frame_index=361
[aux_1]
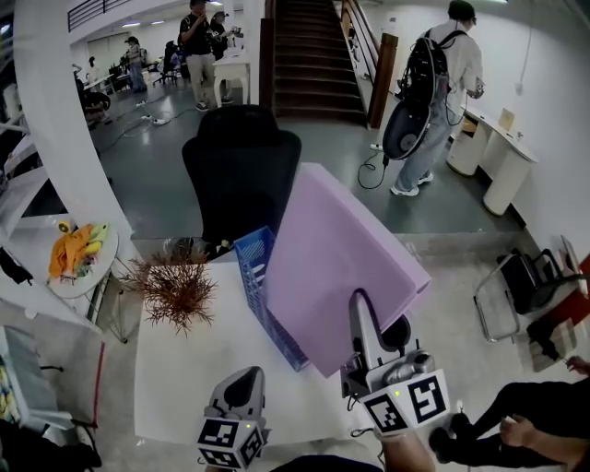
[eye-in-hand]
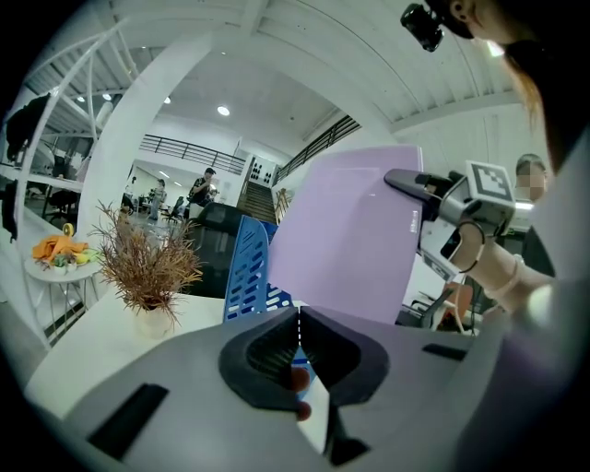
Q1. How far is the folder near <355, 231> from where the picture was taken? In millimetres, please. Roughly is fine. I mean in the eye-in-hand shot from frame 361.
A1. 198 mm.

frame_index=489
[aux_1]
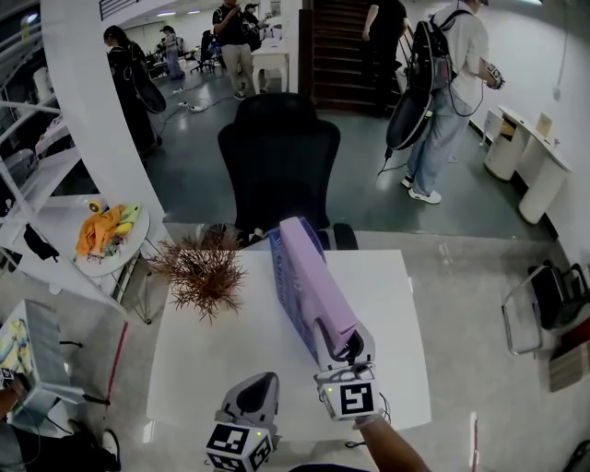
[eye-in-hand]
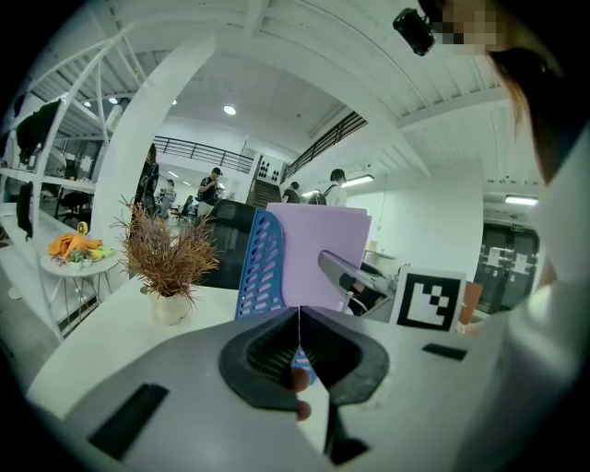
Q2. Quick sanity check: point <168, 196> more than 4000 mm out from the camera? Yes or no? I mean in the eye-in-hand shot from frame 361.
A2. Yes.

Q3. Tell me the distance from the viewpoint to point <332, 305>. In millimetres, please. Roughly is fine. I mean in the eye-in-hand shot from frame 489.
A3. 199 mm.

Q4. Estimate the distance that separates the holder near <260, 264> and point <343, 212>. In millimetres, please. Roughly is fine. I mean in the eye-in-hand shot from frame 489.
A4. 202 mm.

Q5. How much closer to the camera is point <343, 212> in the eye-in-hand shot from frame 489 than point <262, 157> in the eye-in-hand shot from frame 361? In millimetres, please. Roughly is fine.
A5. 7127 mm.

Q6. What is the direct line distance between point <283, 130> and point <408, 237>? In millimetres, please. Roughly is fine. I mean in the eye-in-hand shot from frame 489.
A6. 6920 mm.

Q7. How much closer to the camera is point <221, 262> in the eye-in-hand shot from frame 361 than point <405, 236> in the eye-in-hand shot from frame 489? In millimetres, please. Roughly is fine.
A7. 1408 mm.

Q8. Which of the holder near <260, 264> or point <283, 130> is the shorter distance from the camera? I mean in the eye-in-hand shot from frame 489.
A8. The holder near <260, 264>.

